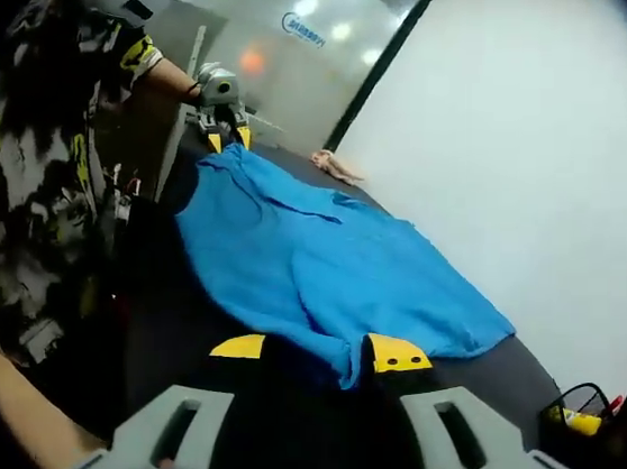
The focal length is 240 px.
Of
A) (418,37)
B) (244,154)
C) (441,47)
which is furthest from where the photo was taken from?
(418,37)

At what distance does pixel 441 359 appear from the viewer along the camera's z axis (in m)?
0.189

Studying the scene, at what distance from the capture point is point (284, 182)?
0.374 m

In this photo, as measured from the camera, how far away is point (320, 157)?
2.829 ft

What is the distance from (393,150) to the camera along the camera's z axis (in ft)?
2.865

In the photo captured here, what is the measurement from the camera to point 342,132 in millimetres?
1151

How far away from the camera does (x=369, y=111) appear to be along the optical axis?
1.033 m

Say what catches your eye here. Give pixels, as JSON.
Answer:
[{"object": "dark table", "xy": [502, 389]}]

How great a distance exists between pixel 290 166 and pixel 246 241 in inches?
17.07

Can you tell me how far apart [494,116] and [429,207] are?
1.308 feet

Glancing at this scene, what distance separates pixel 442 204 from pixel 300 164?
18.39 inches

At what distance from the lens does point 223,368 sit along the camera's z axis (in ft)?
0.240

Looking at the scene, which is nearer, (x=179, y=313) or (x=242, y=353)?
(x=242, y=353)

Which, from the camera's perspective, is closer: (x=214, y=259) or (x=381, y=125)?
(x=214, y=259)

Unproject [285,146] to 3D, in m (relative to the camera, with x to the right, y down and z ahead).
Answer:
(-0.141, -0.445, 1.136)

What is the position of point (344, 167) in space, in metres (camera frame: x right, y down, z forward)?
(0.112, -0.244, 0.837)

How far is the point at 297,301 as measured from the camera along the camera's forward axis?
0.539 feet

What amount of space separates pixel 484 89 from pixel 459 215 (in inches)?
19.25
